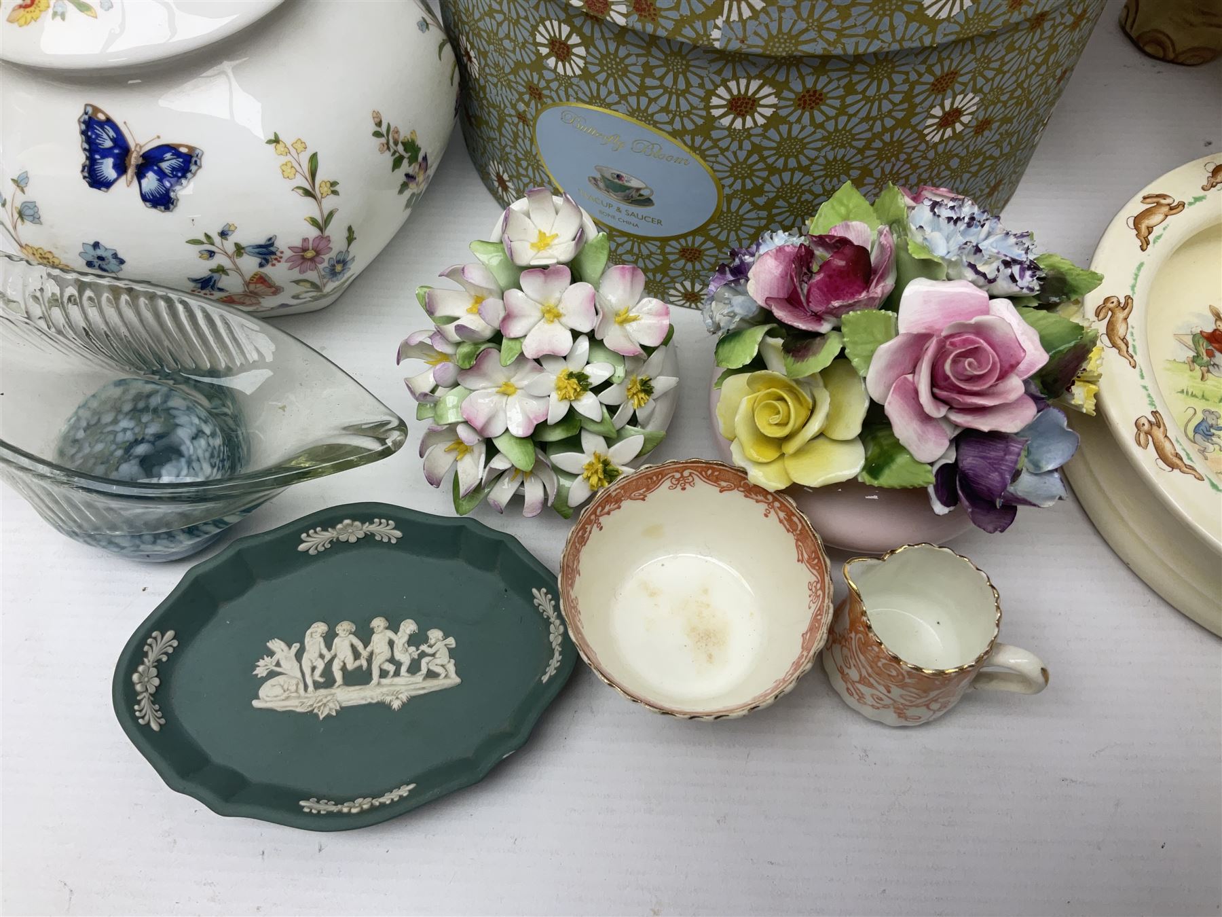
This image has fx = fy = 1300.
1. Across, is the floral bouquet figurine at pixel (905,352) bigger than 0.09 metres? Return a boolean.
true
2. How long is the green wedgwood jasperware dish at pixel (363,623) in actual size?
Best guess, 0.159 metres.
3. Width of the white ceramic flower posy greater than 0.2 metres? Return a boolean.
false
4. I'm about to grab the small ceramic creamer jug. How wide is it?
It's about 0.072 metres across.
5. Of the two, the small ceramic creamer jug and the floral bouquet figurine at pixel (905,352), which is closest to the camera?
The nearer one is the floral bouquet figurine.
